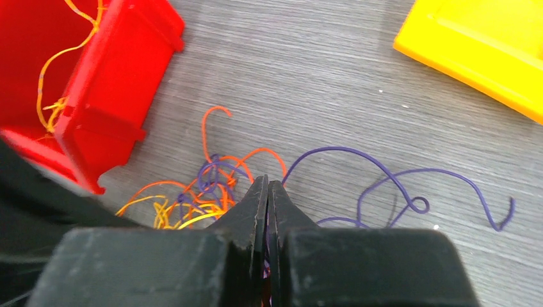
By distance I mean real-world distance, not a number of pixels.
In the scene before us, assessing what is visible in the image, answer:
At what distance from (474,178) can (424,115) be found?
0.056 meters

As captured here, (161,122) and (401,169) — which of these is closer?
(401,169)

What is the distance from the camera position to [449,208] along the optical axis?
193 mm

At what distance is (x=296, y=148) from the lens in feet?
0.730

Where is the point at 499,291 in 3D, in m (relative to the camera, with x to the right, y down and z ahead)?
(0.148, 0.090, 0.180)

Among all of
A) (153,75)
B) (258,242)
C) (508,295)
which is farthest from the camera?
(153,75)

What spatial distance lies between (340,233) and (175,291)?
0.067ft

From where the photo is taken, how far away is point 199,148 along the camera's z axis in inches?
9.44

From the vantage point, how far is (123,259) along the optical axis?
32mm

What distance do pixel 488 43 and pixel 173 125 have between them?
0.781 feet

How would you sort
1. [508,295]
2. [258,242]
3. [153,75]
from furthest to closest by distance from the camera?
[153,75], [508,295], [258,242]

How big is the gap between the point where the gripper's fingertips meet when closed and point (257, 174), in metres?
0.077

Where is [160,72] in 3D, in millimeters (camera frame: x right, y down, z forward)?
(-103, -75, 250)

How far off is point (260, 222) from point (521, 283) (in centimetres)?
19.7

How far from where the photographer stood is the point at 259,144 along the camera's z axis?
0.752 ft

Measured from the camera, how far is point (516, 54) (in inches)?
6.27

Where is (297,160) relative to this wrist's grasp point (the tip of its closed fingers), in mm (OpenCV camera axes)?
(22, -12, 70)

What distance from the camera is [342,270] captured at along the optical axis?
3.2 cm

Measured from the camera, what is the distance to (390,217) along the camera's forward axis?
200mm

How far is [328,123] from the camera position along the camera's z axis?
220mm

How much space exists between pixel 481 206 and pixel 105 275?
0.228 meters

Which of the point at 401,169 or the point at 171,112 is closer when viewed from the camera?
the point at 401,169

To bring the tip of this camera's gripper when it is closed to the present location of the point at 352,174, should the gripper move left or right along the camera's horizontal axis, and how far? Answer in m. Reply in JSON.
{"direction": "right", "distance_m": 0.063}

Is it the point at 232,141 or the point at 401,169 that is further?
the point at 232,141

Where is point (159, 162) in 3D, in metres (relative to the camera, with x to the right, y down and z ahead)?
(-0.101, 0.007, 0.246)

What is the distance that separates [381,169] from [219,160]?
0.424 ft

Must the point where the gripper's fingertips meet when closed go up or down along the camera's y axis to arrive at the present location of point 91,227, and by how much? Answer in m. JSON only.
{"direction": "down", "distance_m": 0.021}
